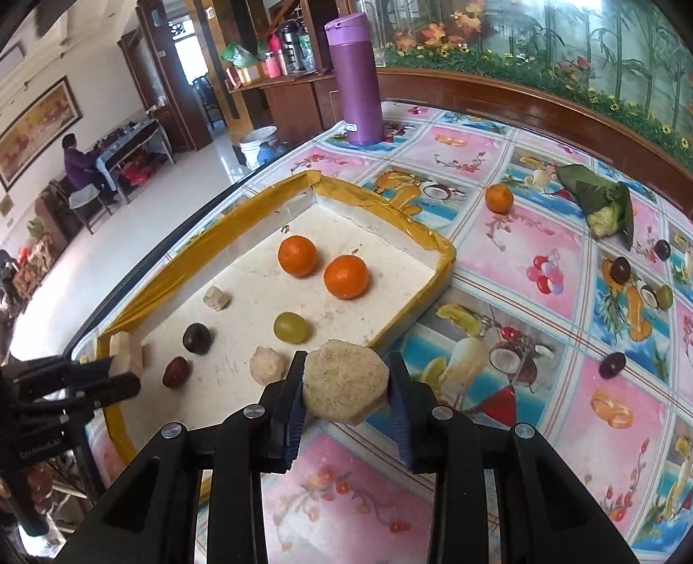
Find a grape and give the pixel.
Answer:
(663,296)

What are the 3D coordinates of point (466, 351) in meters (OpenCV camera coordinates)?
(0.085, 0.049, 0.182)

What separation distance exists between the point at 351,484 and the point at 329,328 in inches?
4.58

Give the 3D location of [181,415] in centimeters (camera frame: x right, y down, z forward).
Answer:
(-13.4, 10.8, 17.9)

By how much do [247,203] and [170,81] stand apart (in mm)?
3714

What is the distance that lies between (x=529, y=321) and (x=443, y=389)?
0.294 feet

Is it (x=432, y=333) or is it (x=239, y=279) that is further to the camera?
(x=239, y=279)

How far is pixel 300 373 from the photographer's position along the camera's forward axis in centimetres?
10.1

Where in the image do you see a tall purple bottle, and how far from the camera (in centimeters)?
(358, 81), 33.3 centimeters

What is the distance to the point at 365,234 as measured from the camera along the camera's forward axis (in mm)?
264

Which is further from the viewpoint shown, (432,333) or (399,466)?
(432,333)

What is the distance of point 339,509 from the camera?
0.423 ft

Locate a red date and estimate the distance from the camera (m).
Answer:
(176, 372), 0.191 m

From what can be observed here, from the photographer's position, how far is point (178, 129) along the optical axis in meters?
2.865

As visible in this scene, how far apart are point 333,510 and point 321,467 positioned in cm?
3.1

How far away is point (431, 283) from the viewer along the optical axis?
0.578 feet

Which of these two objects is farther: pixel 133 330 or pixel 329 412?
pixel 133 330

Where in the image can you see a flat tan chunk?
[345,388]

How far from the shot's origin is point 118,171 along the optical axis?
8.502 feet

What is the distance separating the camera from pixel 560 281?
19.9 cm

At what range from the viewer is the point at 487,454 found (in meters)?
0.061
